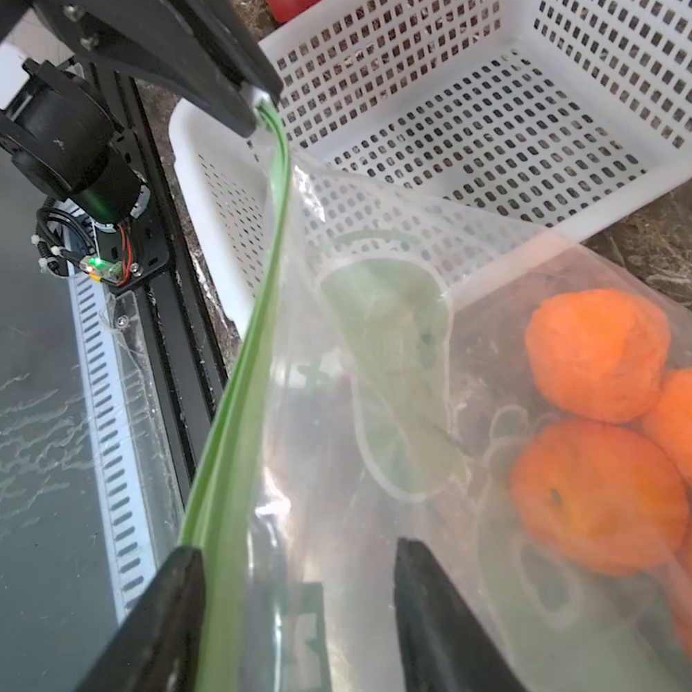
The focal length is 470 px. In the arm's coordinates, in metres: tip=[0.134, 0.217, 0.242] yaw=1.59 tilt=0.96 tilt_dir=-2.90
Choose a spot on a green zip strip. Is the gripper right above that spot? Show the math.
Green zip strip: pixel (218, 516)
Going straight down, the gripper lands at: (410, 559)
Gap right in the picture: about -0.016 m
Gap up in the picture: about 0.008 m
Picture right, in the arm's axes = (cos(yaw), sin(yaw)) = (cos(1.59), sin(1.59)) = (-0.019, 1.000)
Picture up, in the arm's axes = (-sin(yaw), cos(yaw)) = (-1.000, -0.019)
Move = gap right * picture right + gap up * picture up = -0.016 * (-0.019, 1.000) + 0.008 * (-1.000, -0.019) = (-0.008, -0.016) m
New position = tip + move = (0.134, 0.217) + (-0.008, -0.016) = (0.126, 0.201) m
Distance to move = sqrt((-0.008)^2 + (-0.016)^2) = 0.018 m
Lined up (within 0.02 m)? 0.018 < 0.02, so yes
